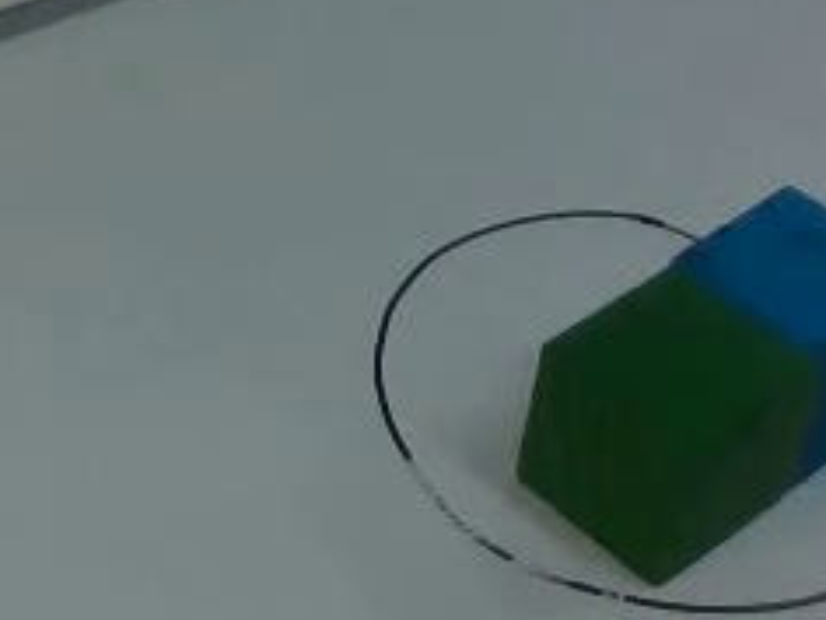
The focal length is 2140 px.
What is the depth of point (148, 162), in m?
0.656
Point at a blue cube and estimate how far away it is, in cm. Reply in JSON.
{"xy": [789, 264], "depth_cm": 53.7}
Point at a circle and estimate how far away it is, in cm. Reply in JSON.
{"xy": [523, 310], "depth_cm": 60.1}
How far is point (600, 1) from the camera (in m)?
0.723
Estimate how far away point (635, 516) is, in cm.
51.8
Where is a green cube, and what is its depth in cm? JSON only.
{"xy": [673, 408], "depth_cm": 49.9}
